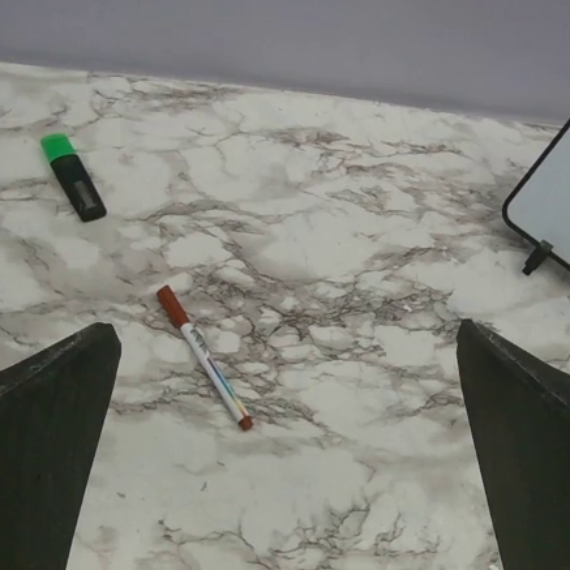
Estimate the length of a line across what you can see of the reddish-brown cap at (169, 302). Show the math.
True span ≈ 3.6 cm
Endpoints: (161, 287), (182, 324)
Span in pixels = √((182 - 161)² + (324 - 287)²) = 43 px
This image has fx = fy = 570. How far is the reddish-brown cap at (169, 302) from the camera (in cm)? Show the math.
Depth = focal length · true span / span in pixels = 570 · 3.6 / 43 = 47.7 cm
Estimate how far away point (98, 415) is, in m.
0.136
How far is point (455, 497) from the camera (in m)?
0.428
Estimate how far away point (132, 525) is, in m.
0.370
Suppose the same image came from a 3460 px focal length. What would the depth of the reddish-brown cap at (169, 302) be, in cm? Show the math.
Depth = focal length · true span / span in pixels = 3460 · 3.6 / 43 = 289.7 cm
